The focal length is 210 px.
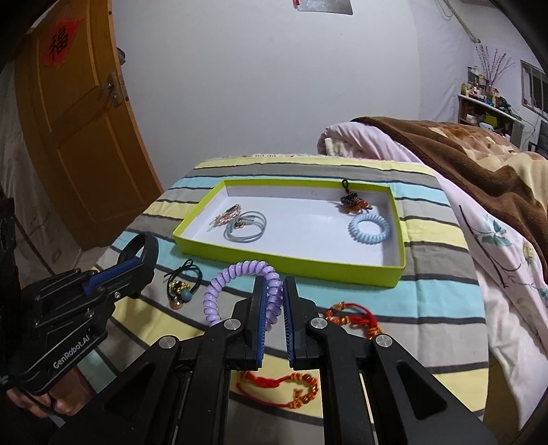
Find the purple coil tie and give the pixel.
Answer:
(240, 288)

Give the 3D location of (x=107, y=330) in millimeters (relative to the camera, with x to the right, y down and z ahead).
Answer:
(-214, 131, 187)

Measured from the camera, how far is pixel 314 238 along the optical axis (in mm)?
260

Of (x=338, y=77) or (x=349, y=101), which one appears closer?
(x=338, y=77)

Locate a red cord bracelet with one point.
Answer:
(353, 317)

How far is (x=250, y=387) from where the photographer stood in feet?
0.459

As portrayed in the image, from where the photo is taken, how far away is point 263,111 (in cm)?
116.3

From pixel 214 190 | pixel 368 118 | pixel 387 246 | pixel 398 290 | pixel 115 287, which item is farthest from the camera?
pixel 368 118

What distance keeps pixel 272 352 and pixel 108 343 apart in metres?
0.206

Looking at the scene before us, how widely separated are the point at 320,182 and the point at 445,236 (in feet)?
0.667

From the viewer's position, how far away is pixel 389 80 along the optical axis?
3.554ft

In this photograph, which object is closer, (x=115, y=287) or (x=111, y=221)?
(x=115, y=287)

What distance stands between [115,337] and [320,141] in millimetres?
836

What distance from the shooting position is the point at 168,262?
10.66 inches

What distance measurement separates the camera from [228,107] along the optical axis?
3.633 ft

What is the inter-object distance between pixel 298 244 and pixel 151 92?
1.339 metres

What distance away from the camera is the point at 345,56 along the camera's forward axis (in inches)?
37.92

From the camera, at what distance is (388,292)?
0.185 metres

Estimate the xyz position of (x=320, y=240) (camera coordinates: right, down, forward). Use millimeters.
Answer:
(59, 13, 256)
